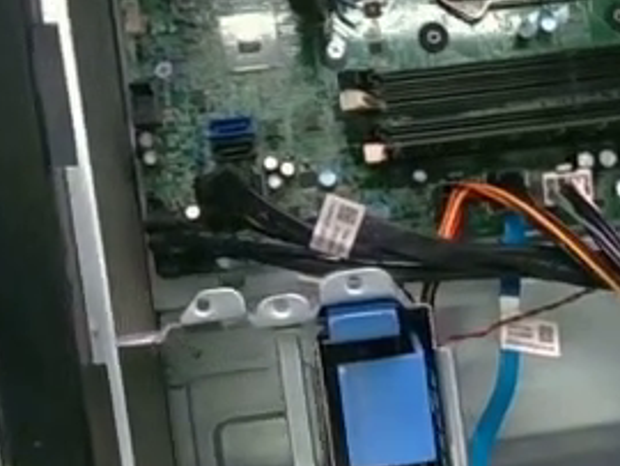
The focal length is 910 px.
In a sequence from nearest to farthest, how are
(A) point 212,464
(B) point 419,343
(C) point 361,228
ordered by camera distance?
(B) point 419,343, (C) point 361,228, (A) point 212,464

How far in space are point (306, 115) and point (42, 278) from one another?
17.7 cm

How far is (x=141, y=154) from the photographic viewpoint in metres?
0.36

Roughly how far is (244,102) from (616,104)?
145 mm

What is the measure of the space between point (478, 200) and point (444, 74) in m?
0.06

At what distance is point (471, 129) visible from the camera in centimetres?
35.3

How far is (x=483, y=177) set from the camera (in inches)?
13.73

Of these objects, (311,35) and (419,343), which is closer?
(419,343)

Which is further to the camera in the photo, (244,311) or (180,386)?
(180,386)

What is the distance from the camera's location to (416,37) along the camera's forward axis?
1.196 ft

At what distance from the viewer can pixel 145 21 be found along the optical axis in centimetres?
36.9

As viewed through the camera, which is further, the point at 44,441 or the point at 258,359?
the point at 258,359

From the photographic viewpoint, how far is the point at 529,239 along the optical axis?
1.043 ft

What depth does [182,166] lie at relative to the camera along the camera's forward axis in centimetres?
36.4

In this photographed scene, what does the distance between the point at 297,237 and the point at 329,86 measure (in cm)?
9.0

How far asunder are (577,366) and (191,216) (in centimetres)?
16.9

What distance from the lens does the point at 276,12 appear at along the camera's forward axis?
14.48 inches

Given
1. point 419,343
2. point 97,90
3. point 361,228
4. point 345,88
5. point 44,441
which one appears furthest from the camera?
point 345,88

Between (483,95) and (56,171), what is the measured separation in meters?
0.19

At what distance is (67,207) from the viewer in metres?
0.21

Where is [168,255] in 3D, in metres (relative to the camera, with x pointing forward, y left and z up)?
(0.353, 0.053, -0.009)

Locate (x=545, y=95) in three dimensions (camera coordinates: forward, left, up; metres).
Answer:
(0.355, -0.092, 0.054)

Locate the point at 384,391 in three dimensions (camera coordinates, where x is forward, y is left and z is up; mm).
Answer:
(217, -18, -38)
